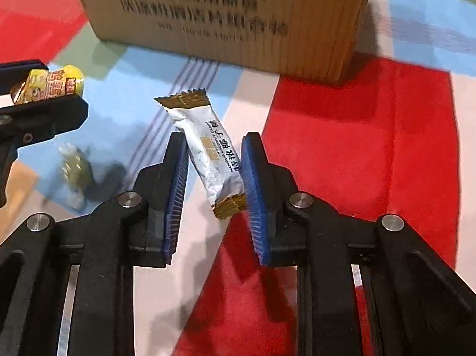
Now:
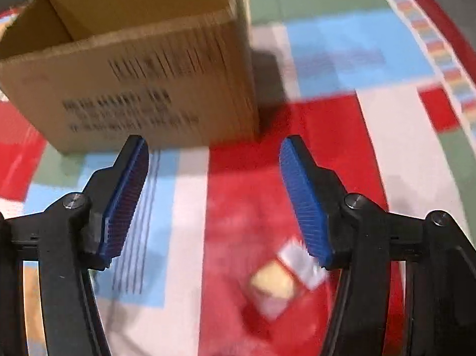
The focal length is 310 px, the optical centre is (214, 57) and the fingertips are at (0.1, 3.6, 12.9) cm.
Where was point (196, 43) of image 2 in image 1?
out of view
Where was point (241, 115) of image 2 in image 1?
[338, 42]
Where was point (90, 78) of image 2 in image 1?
out of view
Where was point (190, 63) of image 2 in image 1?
out of view
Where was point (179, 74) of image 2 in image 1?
out of view
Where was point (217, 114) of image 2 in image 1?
[312, 31]
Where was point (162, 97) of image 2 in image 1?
out of view
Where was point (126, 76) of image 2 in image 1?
out of view
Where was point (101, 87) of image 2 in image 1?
out of view
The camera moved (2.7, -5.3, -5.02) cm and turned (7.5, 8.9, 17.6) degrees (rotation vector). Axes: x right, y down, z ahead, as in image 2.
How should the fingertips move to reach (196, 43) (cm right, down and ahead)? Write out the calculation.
Same point in image 1: out of view, so can't triangulate
Estimated depth ≈ 20.2 cm
Right of the camera = (x − centre x) × depth / focal length = (196 − 214) × 20.2 / 310 = -1.2 cm
Down from the camera = (y − centre y) × depth / focal length = (43 − 57) × 20.2 / 310 = -0.9 cm
From the fingertips = (right, down, depth) − fingertips = (-1.2, -0.9, 20.2) − (0.1, 3.6, 12.9) = (-1.3, -4.5, 7.3) cm
Between the fingers? no
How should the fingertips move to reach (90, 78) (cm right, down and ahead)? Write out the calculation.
Same point in image 1: out of view, so can't triangulate
Estimated depth ≈ 22.6 cm
Right of the camera ≈ -9.6 cm
Down from the camera ≈ 1.6 cm
From the fingertips = (right, down, depth) − fingertips = (-9.6, 1.6, 22.6) − (0.1, 3.6, 12.9) = (-9.7, -2.0, 9.7) cm
Between the fingers? no
